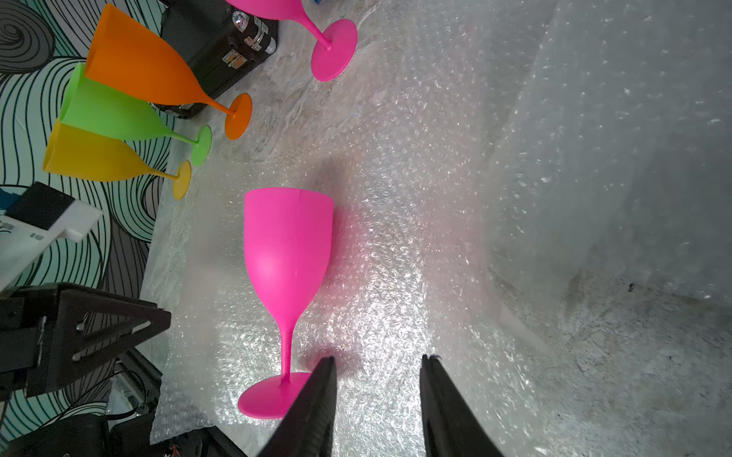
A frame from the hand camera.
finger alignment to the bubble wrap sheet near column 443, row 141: right: 6.1 cm, then up: 5.0 cm
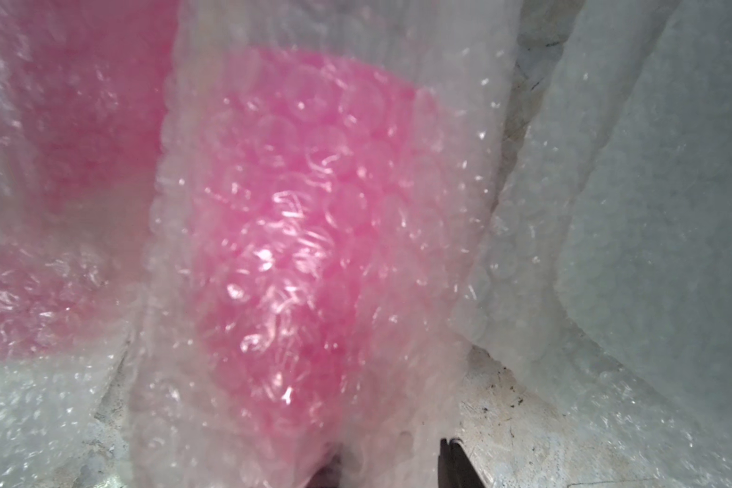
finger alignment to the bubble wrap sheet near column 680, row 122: right: 11.5 cm, then up: 8.4 cm
